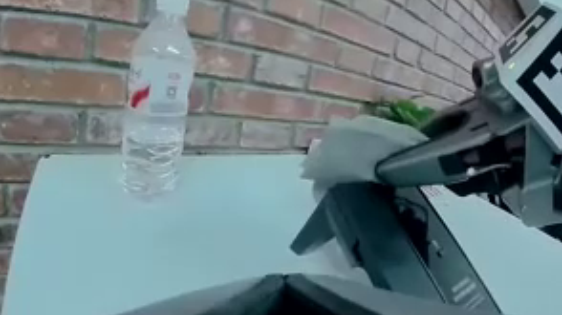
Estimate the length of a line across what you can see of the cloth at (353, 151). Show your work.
Actual size ~ 11.4 cm
Opposite edges: (302, 166), (420, 133)
Size in the image = sqrt((420 - 302)**2 + (166 - 133)**2) = 123 px
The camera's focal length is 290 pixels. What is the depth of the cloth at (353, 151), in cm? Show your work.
Depth = focal length * actual size / size in the image = 290 * 11.4 / 123 = 26.9 cm
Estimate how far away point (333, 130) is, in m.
0.254
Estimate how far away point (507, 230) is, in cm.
45.5
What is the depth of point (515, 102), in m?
0.162
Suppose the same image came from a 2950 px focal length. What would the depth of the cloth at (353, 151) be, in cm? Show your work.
Depth = focal length * actual size / size in the image = 2950 * 11.4 / 123 = 273.4 cm
